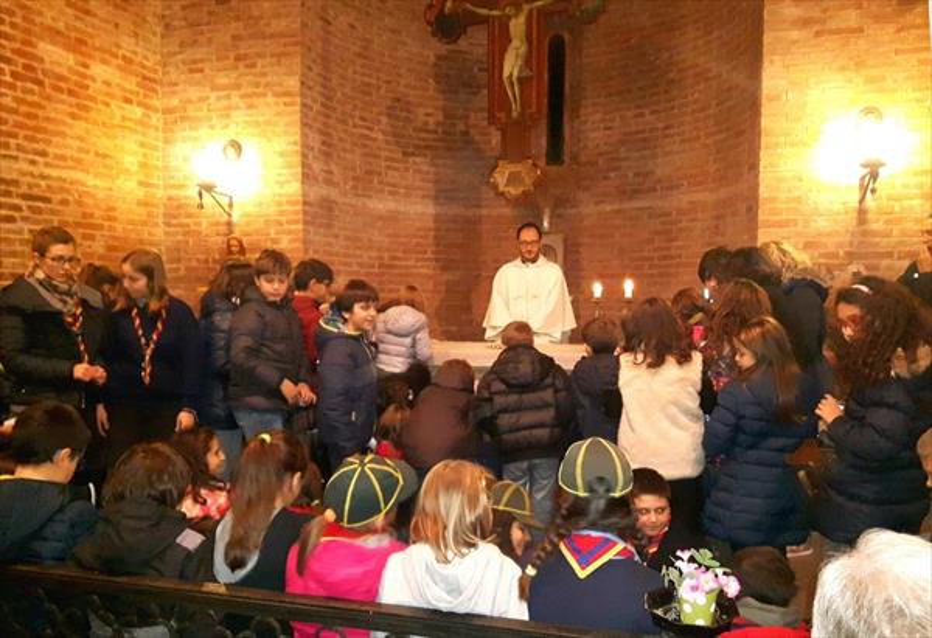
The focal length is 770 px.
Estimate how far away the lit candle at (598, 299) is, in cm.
800.0
